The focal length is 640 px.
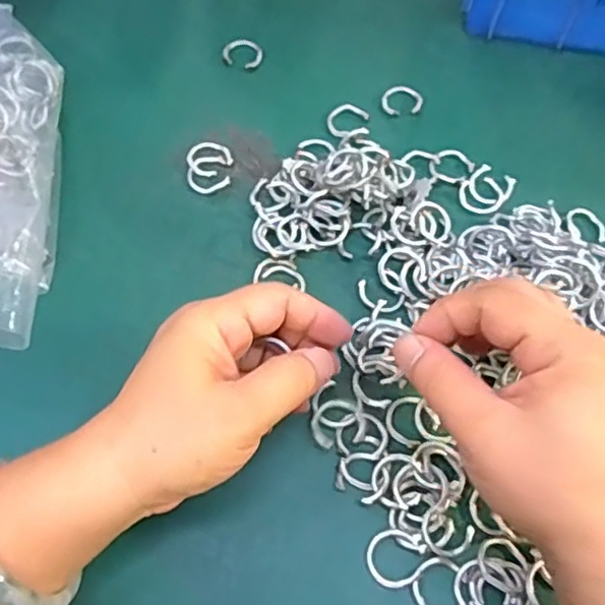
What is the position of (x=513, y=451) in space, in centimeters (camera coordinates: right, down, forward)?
(7.5, 5.3, 22.9)

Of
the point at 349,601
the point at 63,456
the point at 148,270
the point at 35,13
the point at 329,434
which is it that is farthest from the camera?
the point at 35,13

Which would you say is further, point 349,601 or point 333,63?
point 333,63

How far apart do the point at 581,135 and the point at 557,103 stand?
1.18 inches

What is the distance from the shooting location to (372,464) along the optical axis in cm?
31.3

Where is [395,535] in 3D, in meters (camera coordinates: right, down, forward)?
(0.044, 0.110, 0.299)

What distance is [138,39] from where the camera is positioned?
0.43 meters

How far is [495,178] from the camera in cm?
39.2

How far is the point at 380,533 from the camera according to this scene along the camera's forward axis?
300mm

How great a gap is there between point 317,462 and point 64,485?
12.7 centimetres

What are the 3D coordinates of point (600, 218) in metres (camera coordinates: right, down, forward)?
(0.177, -0.050, 0.387)

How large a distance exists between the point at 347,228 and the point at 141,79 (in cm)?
17.2

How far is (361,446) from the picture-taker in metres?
0.32

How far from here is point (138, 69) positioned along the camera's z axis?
422 mm

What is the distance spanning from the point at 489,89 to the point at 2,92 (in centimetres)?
30.4

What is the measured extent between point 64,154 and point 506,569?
0.33 m

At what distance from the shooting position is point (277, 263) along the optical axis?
0.36 m

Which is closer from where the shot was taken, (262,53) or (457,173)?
(457,173)

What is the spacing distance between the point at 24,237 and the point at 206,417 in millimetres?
116

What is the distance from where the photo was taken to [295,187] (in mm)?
374

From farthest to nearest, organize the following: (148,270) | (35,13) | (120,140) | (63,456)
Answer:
(35,13), (120,140), (148,270), (63,456)

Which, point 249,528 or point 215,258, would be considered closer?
point 249,528

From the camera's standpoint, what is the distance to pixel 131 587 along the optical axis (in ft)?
0.94
